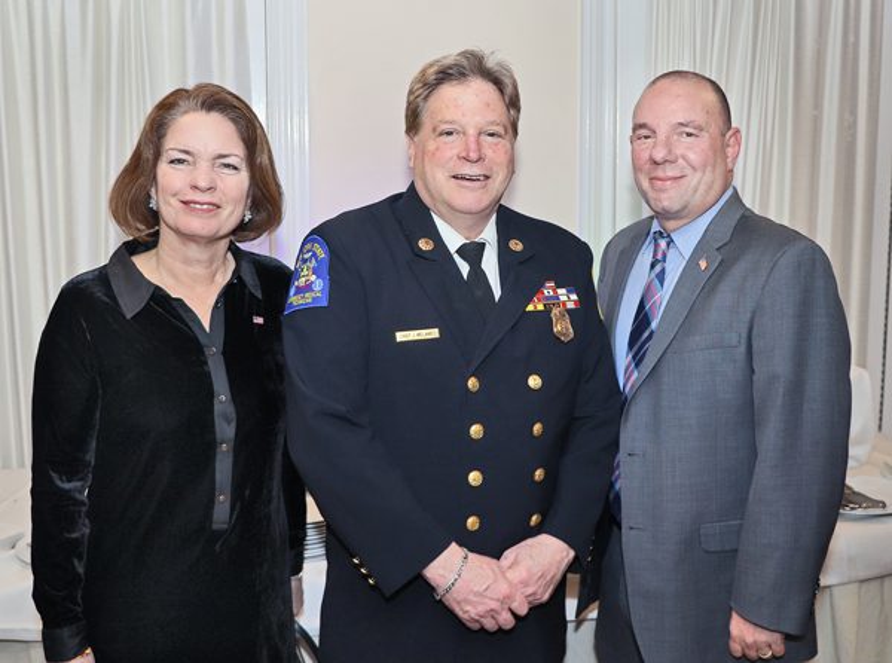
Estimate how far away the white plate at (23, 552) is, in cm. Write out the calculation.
Edges: (25, 534), (26, 565)
Physical size ≈ 8.1 cm
Apparent size = √((26 − 25)² + (565 − 534)²) = 31 px
Focal length ≈ 870 px
Distance from the camera = focal length × physical size ÷ apparent size = 870 × 8.1 ÷ 31 = 227.3 cm
